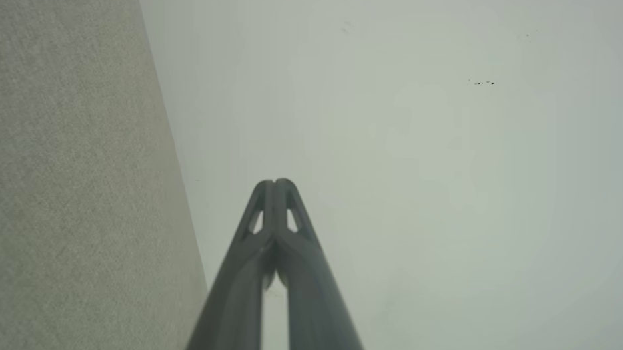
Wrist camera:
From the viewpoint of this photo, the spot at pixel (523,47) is 0.570 m away.
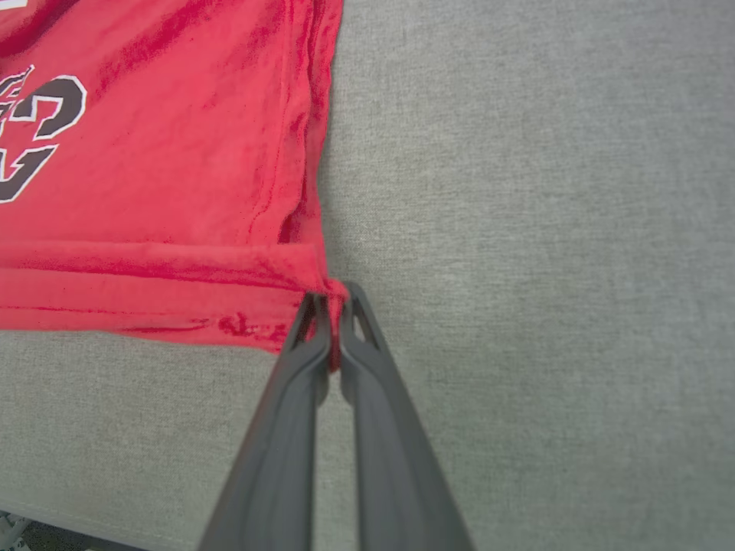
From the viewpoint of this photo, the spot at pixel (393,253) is 0.169 m away.
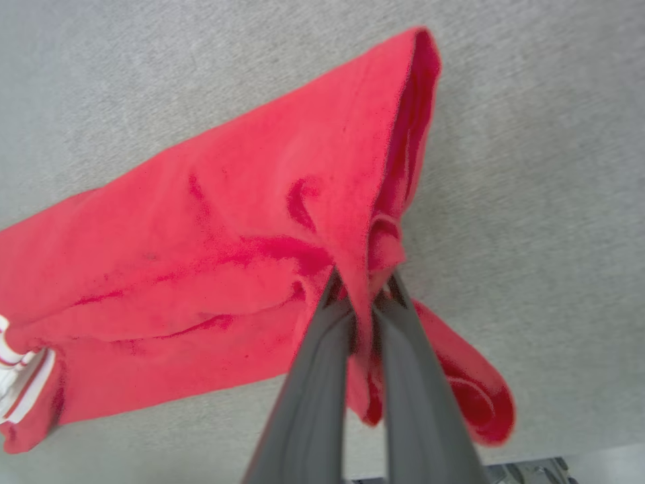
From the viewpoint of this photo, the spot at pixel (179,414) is 0.227 m away.
